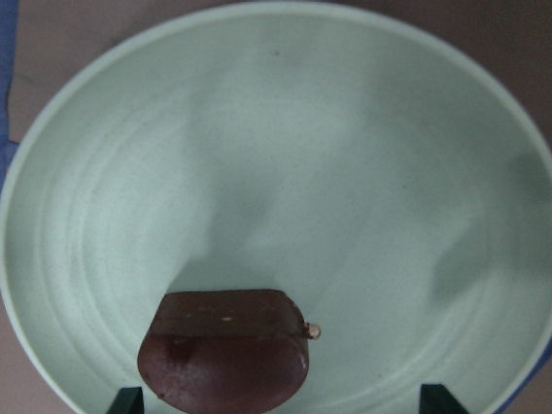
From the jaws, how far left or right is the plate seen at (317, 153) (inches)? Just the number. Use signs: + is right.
0.5
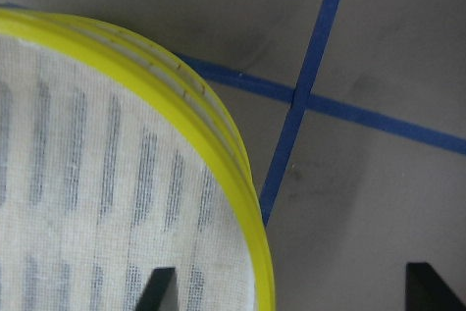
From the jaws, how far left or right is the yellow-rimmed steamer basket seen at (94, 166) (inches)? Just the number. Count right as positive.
-3.0
